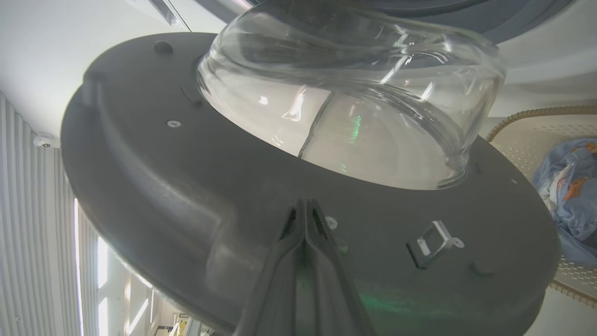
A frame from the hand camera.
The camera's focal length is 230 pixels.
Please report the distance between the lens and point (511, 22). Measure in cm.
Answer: Its depth is about 23.3 centimetres.
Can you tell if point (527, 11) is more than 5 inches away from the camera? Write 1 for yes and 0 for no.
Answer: 1
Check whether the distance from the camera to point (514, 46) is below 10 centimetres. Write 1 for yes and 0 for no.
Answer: 0
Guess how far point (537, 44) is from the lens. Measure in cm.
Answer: It's 24.5 centimetres away.
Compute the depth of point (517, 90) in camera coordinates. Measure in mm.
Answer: 337 millimetres from the camera.
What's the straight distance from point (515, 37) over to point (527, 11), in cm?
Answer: Roughly 3.5 centimetres in a straight line.
